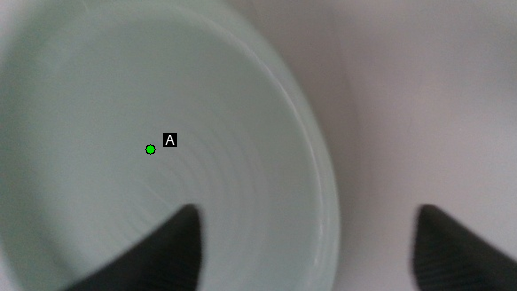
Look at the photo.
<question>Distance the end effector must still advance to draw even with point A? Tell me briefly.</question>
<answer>Estimated 8.0 cm.</answer>
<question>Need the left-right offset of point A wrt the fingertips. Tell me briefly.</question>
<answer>Roughly 7.2 cm left for point A.</answer>
